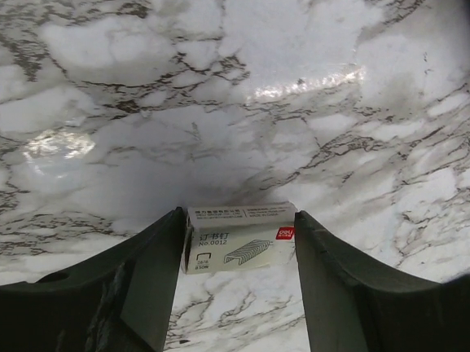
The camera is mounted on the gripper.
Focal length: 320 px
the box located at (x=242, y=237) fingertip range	1.2 centimetres
